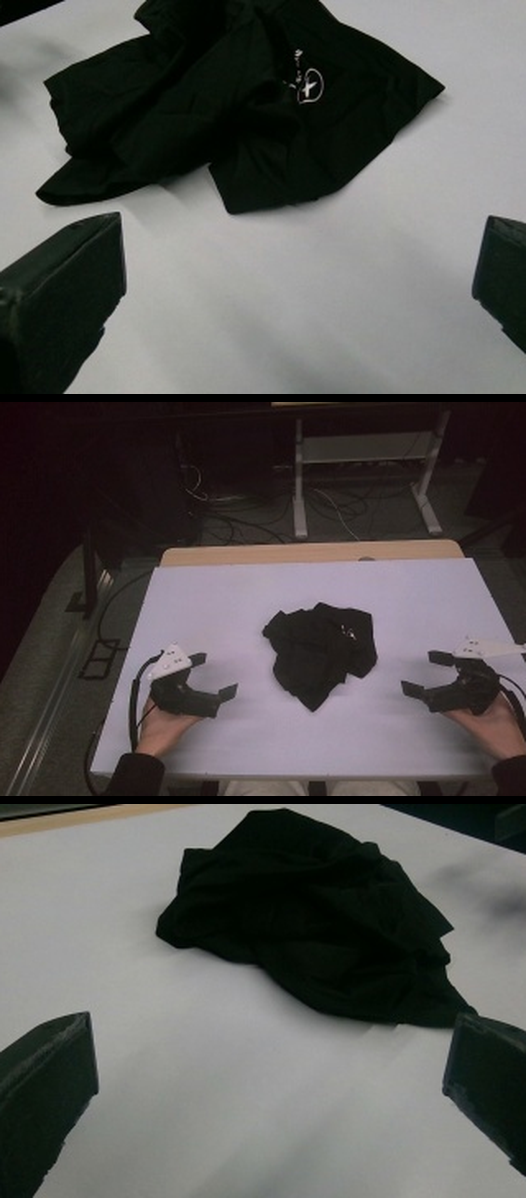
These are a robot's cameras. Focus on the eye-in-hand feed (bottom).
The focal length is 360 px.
Is it the garment @ [316, 919] or point [185, 1180] that's farther from the camera? Format: JSON
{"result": "garment @ [316, 919]"}
Can you measure the garment @ [316, 919] to point [127, 985], in cm? Format: JSON
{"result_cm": 12.0}
How far does the camera sit from point [141, 886], in cm? Format: JSON
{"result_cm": 28.9}
Given 30 cm, is point [127, 985] nearer the camera than that? Format: JSON
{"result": true}
Give me the range from the camera to point [454, 1059]. Answer in cm. Format: JSON
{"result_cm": 8.9}
What distance separates point [14, 1046] from the camera, in cm? Format: JSON
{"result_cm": 6.6}
i need the depth for point [56, 980]
Answer in cm. Format: JSON
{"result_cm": 20.1}
